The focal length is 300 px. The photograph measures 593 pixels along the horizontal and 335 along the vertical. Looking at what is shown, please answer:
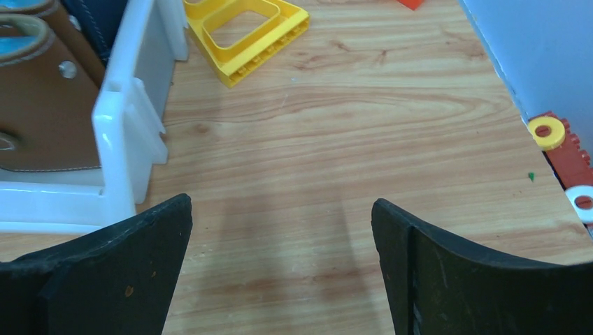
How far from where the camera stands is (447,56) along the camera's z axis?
0.272m

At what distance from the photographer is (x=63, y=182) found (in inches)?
6.73

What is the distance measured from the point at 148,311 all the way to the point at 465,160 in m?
0.227

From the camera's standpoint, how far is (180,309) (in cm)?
16.7

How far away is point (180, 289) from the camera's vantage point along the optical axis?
0.171 m

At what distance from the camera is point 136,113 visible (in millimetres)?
140

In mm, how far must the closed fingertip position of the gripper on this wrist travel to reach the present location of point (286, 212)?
49

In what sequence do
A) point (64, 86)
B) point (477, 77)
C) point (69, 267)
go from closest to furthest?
point (69, 267)
point (64, 86)
point (477, 77)

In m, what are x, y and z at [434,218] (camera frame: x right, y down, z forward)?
(0.097, 0.036, 0.206)

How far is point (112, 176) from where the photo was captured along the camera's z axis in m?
0.139

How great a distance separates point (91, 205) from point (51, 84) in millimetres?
59

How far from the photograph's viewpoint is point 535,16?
28.1 centimetres

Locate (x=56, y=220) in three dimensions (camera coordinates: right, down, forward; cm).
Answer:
(-11.7, 2.7, 14.7)

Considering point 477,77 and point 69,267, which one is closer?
point 69,267

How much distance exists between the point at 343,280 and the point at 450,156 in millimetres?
127

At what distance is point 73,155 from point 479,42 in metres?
0.341

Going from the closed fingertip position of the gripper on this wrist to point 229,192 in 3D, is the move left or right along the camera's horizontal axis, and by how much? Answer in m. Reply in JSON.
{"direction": "left", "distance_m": 0.037}

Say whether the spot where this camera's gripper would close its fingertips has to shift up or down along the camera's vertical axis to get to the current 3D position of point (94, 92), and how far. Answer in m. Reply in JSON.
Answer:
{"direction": "up", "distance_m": 0.051}

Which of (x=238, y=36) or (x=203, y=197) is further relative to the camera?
(x=238, y=36)

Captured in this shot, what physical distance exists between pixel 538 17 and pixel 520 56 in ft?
0.120

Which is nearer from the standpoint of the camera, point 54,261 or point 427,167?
point 54,261

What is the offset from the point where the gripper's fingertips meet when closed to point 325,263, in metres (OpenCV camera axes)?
(0.026, 0.043, 0.036)

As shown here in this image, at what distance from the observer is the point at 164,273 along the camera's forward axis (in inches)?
4.57

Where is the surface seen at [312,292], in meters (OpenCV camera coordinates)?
(0.011, 0.075, 0.178)

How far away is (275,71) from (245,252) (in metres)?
0.144

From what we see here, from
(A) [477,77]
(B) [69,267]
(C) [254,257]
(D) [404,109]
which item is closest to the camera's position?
(B) [69,267]

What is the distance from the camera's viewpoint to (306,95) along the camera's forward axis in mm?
237
